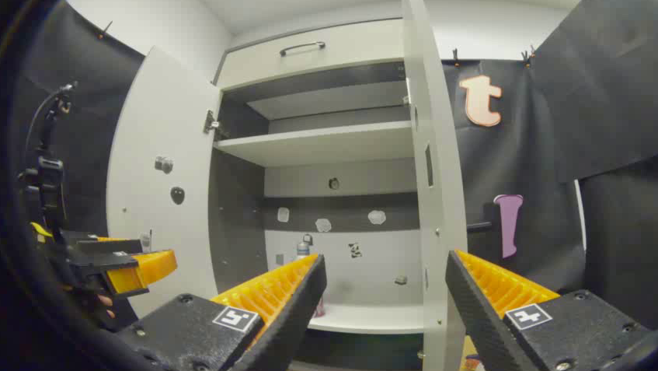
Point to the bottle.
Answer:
[304, 247]

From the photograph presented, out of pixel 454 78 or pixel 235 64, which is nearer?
pixel 235 64

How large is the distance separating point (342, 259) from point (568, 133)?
921 mm

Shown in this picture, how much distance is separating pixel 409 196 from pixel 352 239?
0.204 m

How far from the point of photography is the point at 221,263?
0.562m

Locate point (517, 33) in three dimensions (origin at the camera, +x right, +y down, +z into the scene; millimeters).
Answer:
(1401, -1325, 1152)

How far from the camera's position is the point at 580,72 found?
41.2 cm

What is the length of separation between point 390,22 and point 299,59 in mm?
240

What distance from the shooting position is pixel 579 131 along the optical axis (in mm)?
497

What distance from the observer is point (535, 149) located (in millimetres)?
715

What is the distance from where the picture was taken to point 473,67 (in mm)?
877

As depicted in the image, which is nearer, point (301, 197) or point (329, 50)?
point (329, 50)

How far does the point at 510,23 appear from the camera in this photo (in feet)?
3.866

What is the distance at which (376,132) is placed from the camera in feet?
1.431

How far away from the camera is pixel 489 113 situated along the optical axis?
2.666ft

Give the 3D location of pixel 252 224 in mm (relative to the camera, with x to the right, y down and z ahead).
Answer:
(-226, 131, 701)

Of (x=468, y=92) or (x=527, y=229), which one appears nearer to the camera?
(x=527, y=229)

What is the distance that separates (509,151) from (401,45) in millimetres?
668
